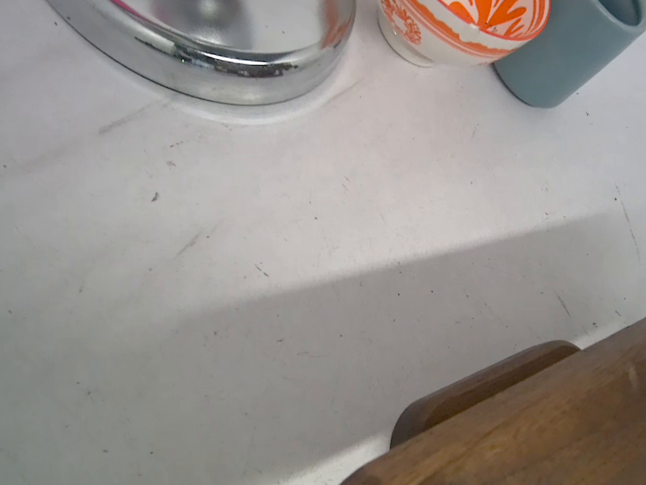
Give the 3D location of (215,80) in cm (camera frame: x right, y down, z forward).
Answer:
(-4.3, -6.3, 20.1)

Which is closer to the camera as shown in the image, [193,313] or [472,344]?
[193,313]

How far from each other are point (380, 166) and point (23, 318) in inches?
6.42

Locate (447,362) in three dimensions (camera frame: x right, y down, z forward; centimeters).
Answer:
(6.4, 5.7, 20.5)

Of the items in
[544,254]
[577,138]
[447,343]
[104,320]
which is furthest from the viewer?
[577,138]

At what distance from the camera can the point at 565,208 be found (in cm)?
28.2

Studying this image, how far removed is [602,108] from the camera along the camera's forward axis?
347mm

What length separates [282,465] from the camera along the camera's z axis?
0.533 feet

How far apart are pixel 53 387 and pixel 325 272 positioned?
0.350 ft

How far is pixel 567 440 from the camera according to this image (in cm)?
10.1

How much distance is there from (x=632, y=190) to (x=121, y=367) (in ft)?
1.22

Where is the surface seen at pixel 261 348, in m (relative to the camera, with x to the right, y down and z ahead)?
(-0.024, 0.041, 0.177)

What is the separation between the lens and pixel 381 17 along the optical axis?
262mm

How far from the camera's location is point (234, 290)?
0.596ft

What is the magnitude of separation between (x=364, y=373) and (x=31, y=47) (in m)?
0.18

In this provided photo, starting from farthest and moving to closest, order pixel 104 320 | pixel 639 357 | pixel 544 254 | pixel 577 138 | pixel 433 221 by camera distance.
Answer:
pixel 577 138
pixel 544 254
pixel 433 221
pixel 104 320
pixel 639 357

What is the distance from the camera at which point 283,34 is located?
21.4cm

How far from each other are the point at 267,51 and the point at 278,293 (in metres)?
0.10

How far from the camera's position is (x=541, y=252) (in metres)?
0.26

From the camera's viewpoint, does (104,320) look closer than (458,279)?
Yes

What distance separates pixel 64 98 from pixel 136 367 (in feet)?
0.33

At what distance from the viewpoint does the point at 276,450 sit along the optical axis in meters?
0.16

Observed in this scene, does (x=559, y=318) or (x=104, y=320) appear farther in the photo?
(x=559, y=318)
